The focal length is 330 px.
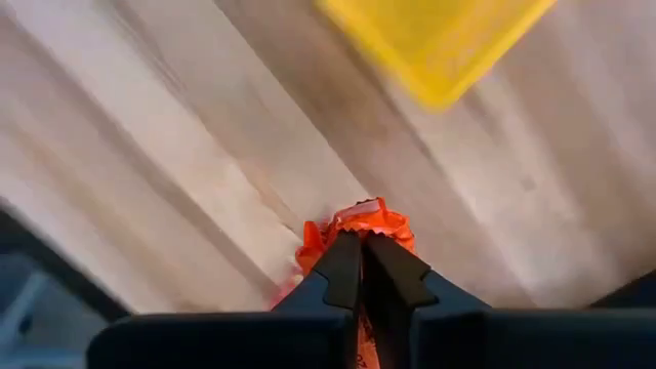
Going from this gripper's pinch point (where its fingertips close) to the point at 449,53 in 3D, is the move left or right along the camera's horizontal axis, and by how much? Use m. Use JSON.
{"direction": "right", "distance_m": 0.039}

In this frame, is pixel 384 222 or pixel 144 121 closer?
pixel 384 222

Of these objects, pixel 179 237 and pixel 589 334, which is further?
pixel 179 237

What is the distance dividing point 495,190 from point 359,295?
169mm

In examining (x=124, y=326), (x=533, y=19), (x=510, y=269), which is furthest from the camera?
(x=510, y=269)

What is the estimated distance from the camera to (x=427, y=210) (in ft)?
0.694

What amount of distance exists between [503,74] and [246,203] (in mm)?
169

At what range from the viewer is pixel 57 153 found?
0.655 ft

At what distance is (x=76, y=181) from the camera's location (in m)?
0.205

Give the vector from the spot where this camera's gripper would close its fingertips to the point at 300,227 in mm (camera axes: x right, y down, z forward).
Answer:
(-33, 8, 105)

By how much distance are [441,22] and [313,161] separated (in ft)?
0.333

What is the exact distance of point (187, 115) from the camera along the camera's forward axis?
19.3cm

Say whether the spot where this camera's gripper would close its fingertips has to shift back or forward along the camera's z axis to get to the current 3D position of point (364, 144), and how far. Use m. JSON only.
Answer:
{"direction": "forward", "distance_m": 0.089}

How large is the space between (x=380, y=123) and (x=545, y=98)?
9.6 centimetres

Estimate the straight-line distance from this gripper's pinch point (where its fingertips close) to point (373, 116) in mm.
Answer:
103

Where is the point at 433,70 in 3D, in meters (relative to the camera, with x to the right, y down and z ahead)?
(0.041, -0.049, 0.140)

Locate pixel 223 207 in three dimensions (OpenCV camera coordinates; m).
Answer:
(-0.071, 0.014, 0.211)

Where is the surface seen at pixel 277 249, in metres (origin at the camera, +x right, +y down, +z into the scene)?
(-0.039, 0.042, 0.219)

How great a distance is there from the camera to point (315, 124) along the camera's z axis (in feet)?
0.639

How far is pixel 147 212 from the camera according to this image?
0.694 ft

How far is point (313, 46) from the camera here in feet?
0.596

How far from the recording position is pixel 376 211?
10.5 cm

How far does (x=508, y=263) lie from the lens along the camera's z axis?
224 millimetres

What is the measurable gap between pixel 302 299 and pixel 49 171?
22.3 cm

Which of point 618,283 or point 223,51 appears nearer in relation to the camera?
point 223,51

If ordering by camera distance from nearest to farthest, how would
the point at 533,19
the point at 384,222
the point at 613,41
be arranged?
the point at 384,222 < the point at 533,19 < the point at 613,41

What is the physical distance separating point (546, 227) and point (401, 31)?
0.154 m
